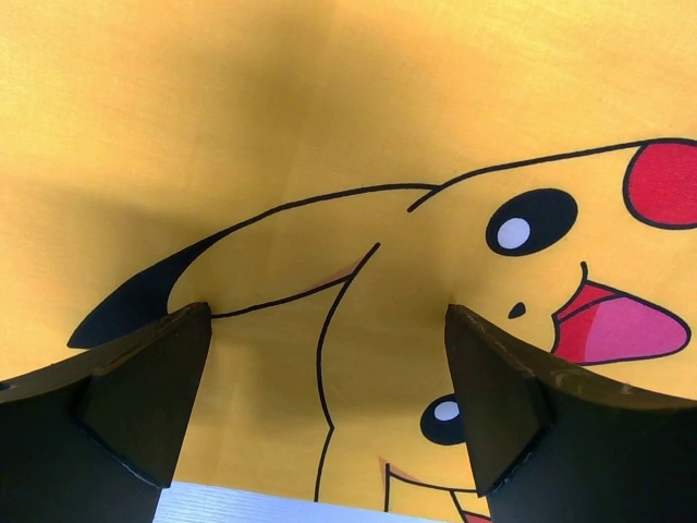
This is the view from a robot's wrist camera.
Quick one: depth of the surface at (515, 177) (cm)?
13.0 centimetres or so.
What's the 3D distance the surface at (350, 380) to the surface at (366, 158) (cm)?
I get 8.5 centimetres.
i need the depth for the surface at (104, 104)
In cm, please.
11.7 centimetres.
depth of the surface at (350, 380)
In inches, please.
I'd say 6.5 inches.
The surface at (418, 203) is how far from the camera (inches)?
Approximately 5.2 inches.
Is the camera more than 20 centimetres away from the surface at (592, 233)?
No.
